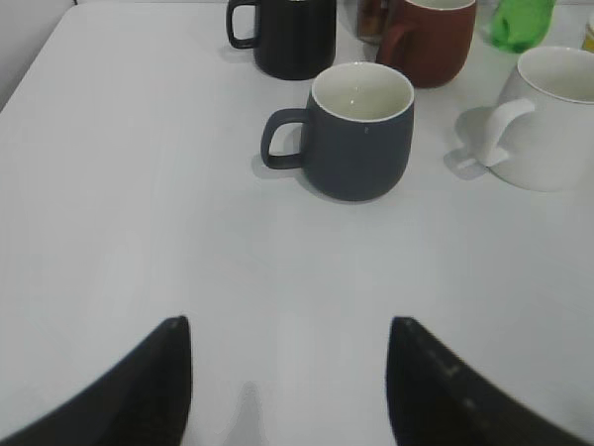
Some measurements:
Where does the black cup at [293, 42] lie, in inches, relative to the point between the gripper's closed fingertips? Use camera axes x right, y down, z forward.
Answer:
(0.5, -8.5, 14.6)
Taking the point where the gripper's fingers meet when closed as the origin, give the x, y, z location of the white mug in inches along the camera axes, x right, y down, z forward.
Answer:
(7.9, -3.7, 10.3)
